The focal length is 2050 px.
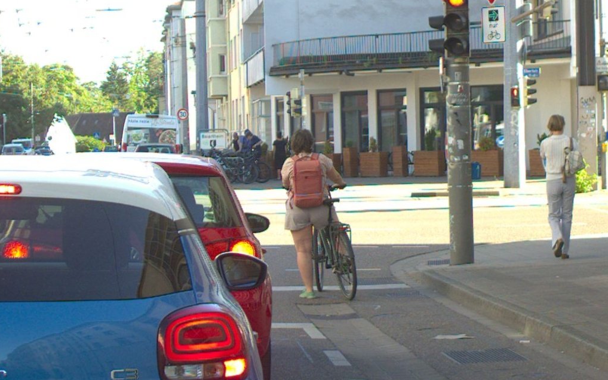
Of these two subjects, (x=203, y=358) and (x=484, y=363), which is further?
(x=484, y=363)

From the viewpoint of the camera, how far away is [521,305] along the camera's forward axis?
17338 millimetres

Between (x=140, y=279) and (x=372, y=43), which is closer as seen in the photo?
(x=140, y=279)

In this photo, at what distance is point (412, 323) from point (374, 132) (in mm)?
55753

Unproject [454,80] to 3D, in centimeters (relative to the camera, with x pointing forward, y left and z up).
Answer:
(6994, -514, 371)

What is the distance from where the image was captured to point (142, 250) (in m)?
5.74

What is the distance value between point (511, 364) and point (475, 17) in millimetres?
60709

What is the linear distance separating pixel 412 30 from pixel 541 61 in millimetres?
10355

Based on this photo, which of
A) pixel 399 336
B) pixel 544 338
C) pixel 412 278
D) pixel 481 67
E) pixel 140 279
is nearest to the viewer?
pixel 140 279

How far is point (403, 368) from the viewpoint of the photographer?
46.9 ft

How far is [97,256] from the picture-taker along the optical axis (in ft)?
19.2

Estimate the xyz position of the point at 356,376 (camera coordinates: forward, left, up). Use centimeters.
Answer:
(1372, -35, -124)

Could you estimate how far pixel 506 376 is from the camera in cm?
1337

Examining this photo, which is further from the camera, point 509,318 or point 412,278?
point 412,278

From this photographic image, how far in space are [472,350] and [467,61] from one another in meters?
50.8

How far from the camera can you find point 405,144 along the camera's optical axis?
2976 inches

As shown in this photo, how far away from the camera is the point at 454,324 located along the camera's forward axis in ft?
56.7

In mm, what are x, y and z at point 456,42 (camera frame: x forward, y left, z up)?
(74279, -5545, 5304)

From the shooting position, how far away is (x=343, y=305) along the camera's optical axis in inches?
781

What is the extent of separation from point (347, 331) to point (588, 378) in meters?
4.51

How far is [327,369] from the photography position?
14.2 meters

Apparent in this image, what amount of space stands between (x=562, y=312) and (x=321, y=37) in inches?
2277

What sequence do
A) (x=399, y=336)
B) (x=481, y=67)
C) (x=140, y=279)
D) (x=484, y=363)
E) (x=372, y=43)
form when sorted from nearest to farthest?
(x=140, y=279), (x=484, y=363), (x=399, y=336), (x=481, y=67), (x=372, y=43)
